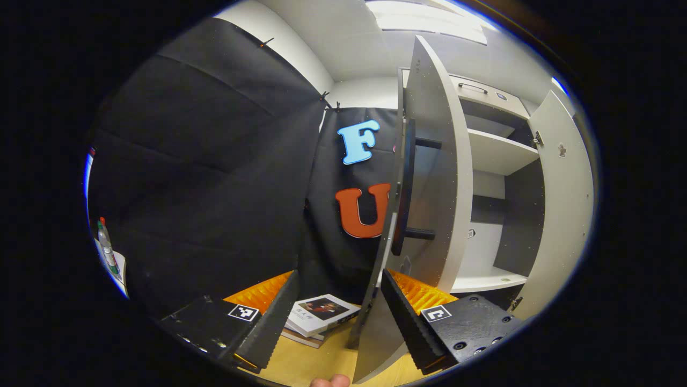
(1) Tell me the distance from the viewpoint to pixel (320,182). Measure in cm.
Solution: 100.7 cm
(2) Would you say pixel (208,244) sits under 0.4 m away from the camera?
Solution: No
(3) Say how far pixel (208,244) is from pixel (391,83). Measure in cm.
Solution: 233.1 cm
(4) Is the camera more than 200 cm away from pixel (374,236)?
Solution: No
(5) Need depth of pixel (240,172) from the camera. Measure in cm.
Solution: 62.1 cm
